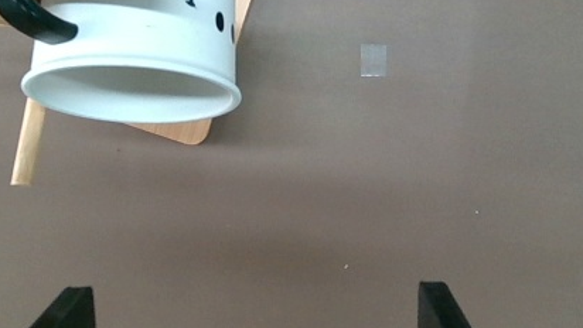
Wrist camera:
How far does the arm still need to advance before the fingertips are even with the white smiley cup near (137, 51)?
2.2in.

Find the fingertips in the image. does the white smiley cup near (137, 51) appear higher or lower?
Higher.

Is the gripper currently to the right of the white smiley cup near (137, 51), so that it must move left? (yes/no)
Yes.

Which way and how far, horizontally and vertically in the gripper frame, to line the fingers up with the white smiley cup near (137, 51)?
Left by 2.0in, up by 2.9in.

